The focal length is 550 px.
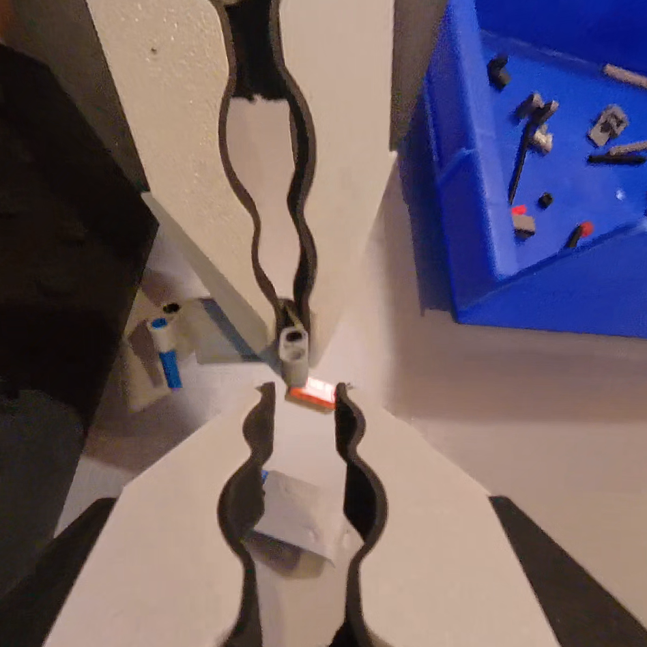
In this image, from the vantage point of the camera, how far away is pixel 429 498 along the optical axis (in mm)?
90

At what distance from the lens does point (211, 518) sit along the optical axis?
8.3cm

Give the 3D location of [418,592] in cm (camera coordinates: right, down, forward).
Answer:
(1.3, 3.8, 7.0)

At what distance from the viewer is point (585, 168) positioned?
358 millimetres

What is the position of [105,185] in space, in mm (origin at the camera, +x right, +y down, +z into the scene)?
(-82, -48, 220)

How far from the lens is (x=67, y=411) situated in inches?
7.09

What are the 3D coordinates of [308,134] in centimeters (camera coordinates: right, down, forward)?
(-0.4, -4.1, 14.0)

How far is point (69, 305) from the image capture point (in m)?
0.194

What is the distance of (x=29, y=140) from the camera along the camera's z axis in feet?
0.704

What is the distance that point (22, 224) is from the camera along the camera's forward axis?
200 millimetres

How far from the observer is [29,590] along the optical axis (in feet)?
0.224

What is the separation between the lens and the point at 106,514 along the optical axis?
8.4 centimetres
